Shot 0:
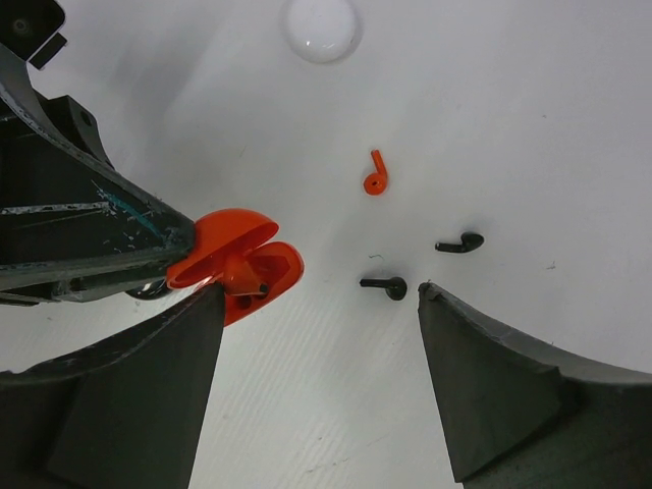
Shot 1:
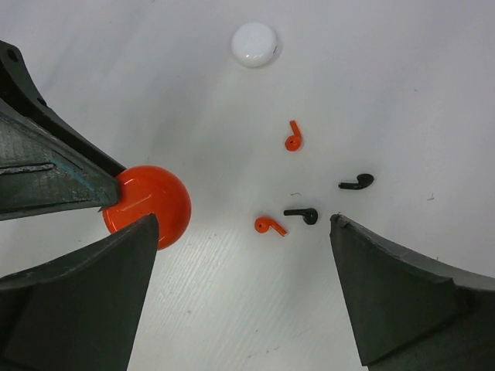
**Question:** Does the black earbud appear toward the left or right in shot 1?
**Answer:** right

